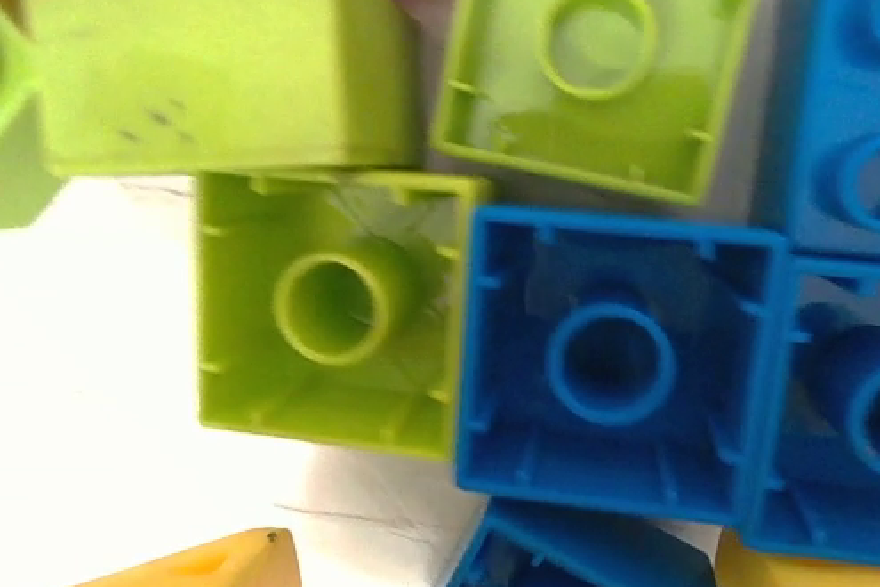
Measuring x from the photo's centre, increasing to the right, is the blue brick seen at (x=617, y=349)'s horizontal error negative or positive?

Positive

For someone facing the camera, would it be right to tell them the green brick seen at (x=345, y=360) is on their right compared to the blue brick seen at (x=617, y=349)?

Yes

